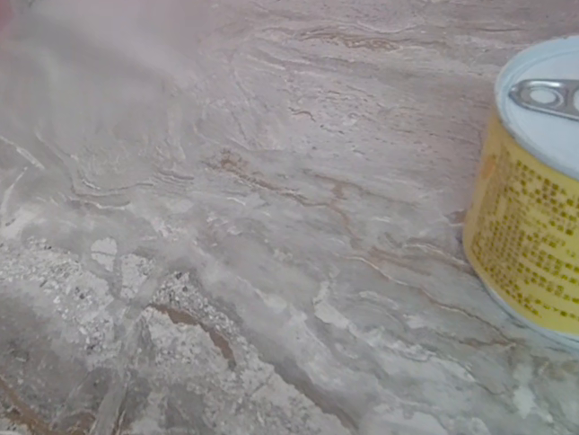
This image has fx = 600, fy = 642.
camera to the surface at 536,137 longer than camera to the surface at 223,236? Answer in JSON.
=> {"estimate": false}
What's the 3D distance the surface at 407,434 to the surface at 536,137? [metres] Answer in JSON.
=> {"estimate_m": 0.090}
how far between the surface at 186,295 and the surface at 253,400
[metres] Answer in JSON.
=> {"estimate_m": 0.046}
